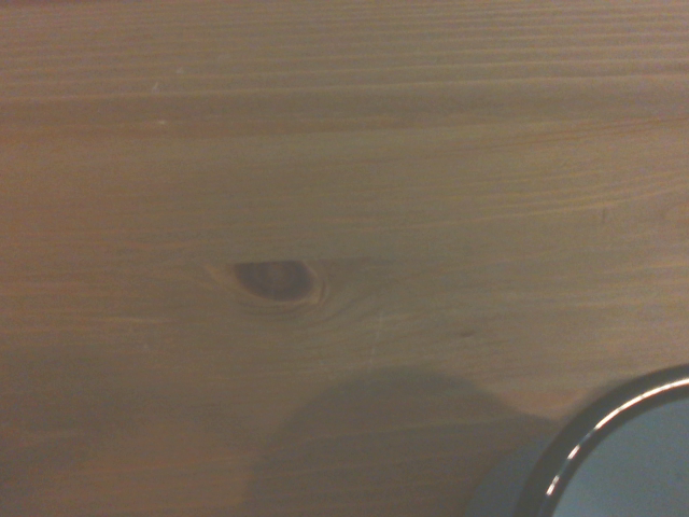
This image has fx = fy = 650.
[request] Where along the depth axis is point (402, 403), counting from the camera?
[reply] About 19.8cm
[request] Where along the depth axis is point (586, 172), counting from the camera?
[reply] About 22.4cm
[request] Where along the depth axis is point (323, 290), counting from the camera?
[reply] About 20.8cm
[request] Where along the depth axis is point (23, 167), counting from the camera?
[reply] About 21.9cm
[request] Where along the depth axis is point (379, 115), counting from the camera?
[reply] About 22.9cm
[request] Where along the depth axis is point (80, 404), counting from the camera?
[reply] About 19.5cm
